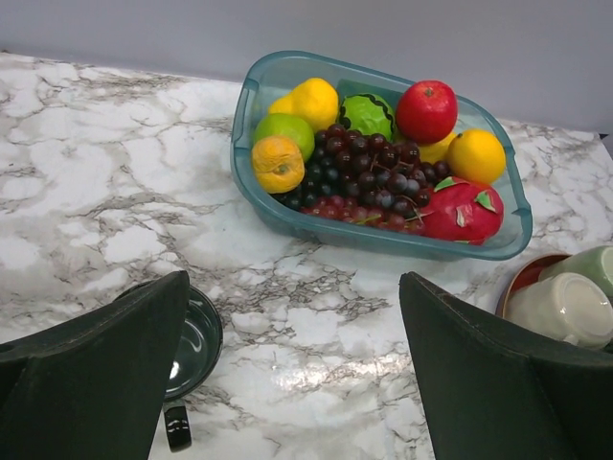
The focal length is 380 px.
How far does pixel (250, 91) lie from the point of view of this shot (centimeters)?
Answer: around 41.9 centimeters
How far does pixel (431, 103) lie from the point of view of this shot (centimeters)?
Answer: around 45.1 centimeters
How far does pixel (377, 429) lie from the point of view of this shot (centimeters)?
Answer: around 37.6 centimeters
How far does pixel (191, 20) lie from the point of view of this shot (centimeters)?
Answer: around 44.5 centimeters
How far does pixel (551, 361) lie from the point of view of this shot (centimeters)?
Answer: around 6.1 centimeters
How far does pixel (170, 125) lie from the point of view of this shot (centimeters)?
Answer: around 46.6 centimeters
